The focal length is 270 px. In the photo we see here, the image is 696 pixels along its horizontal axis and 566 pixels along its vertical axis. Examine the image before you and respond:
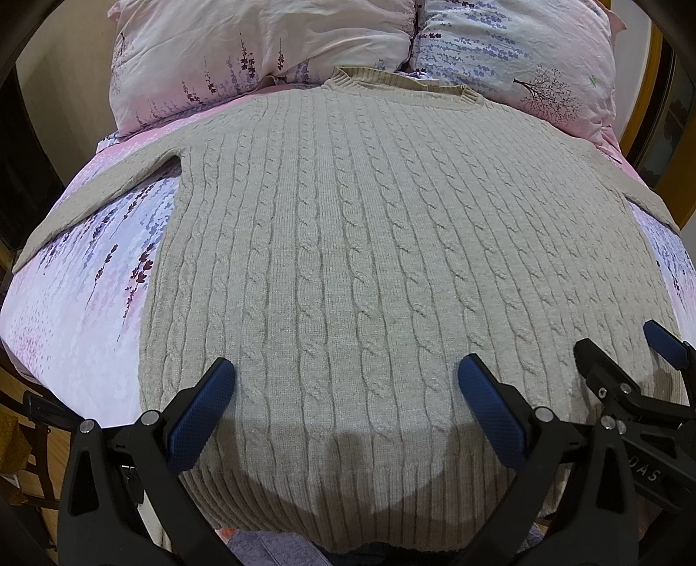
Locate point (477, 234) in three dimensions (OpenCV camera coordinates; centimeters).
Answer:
(7.9, -3.0, 14.7)

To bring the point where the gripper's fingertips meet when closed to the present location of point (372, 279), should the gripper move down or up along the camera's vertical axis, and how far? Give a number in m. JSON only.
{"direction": "up", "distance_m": 0.037}

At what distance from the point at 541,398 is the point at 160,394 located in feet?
0.595

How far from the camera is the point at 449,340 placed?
0.113 metres

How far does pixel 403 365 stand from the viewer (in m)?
0.107

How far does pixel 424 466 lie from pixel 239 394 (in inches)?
3.23

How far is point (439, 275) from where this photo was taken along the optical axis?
131 millimetres

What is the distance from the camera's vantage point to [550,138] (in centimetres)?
25.0

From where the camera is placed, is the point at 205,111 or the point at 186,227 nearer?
the point at 186,227

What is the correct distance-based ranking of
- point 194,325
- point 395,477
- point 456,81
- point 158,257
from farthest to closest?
point 456,81 → point 158,257 → point 194,325 → point 395,477

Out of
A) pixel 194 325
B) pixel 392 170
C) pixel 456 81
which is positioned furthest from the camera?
pixel 456 81

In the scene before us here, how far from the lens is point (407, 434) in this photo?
0.302ft

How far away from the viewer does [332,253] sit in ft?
0.454

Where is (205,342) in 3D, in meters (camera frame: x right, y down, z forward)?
(-0.067, 0.028, 0.112)

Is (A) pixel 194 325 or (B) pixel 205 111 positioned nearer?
(A) pixel 194 325

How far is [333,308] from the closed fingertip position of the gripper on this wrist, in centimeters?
2.6

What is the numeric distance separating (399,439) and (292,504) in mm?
52

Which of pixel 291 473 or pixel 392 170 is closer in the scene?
pixel 291 473

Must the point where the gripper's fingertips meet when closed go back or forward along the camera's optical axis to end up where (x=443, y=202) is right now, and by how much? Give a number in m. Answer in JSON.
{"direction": "forward", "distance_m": 0.032}

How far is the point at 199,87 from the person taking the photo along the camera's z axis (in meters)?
0.273

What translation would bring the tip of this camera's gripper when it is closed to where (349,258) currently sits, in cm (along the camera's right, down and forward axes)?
(0.2, -4.8, 0.6)

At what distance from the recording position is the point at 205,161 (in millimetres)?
186

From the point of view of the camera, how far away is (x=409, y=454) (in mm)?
88

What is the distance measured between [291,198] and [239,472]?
6.01 inches

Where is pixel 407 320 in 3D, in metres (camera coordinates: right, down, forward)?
(0.027, 0.017, 0.118)

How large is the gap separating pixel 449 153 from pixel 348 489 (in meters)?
0.241

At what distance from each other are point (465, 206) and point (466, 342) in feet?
0.314
